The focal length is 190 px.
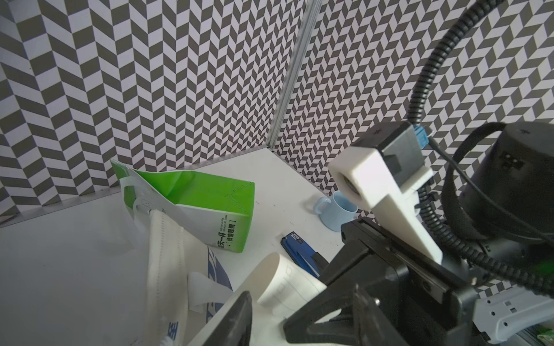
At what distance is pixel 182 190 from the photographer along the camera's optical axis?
1.252 ft

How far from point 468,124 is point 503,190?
51.5 cm

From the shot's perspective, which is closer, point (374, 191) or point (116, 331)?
point (374, 191)

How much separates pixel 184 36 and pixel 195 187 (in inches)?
11.14

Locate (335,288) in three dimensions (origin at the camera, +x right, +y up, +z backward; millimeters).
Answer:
(28, -65, -131)

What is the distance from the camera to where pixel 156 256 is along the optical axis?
13.0 centimetres

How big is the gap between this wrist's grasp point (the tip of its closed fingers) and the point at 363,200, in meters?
0.061

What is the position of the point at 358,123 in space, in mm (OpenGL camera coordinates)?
(214, 196, -647)

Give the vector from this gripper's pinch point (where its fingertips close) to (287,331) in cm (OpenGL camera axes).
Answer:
(-0.5, -4.1, -3.5)

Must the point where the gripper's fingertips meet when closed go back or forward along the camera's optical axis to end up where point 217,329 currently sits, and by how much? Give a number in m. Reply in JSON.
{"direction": "back", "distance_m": 0.028}

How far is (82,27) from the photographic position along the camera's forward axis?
0.933 ft

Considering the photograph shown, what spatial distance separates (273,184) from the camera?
0.691 m

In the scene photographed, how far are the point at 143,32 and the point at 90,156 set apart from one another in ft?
0.795

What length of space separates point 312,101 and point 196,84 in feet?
1.297

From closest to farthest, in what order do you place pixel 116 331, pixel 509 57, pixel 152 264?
pixel 152 264 < pixel 116 331 < pixel 509 57

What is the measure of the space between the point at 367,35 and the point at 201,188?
59.7cm

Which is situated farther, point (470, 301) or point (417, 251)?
point (417, 251)

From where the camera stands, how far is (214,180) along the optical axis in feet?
1.362

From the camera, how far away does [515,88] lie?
43.5 centimetres

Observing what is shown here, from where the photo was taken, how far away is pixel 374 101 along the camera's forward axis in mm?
603

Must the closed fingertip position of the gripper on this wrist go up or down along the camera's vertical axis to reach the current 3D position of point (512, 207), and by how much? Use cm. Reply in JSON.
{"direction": "up", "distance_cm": 3.8}

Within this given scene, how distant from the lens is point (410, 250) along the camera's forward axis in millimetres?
135

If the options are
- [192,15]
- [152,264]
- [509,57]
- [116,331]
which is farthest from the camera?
[509,57]

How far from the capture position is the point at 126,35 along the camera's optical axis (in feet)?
1.054

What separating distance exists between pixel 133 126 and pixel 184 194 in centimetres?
18.5

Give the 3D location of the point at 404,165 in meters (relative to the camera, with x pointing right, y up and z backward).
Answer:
(0.062, 0.011, -0.110)
